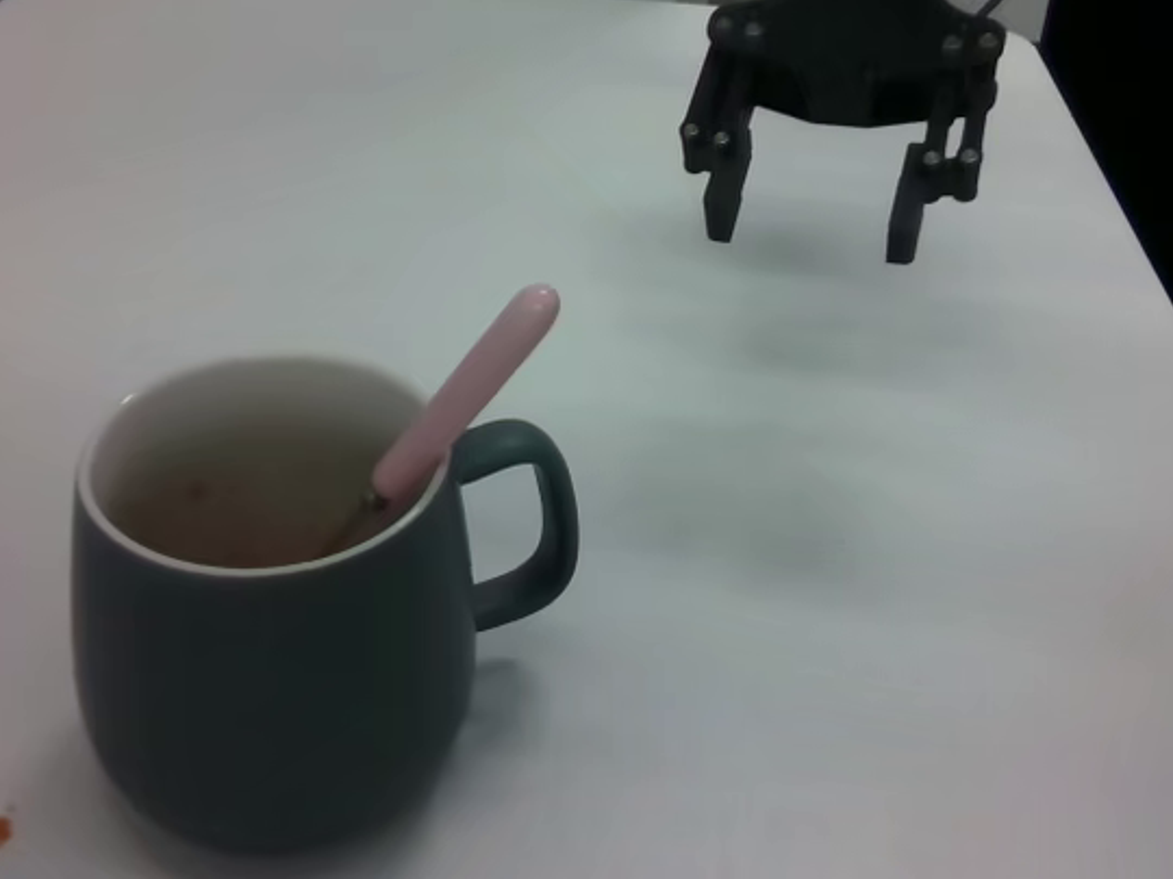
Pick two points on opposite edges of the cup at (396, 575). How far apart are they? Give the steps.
True span: about 12.0 cm
Edges: (73, 652), (576, 533)
Apparent span = sqrt((576 - 73)^2 + (652 - 533)^2) = 517 px
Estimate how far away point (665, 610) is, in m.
0.366
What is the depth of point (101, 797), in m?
0.307
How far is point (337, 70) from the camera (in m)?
0.695
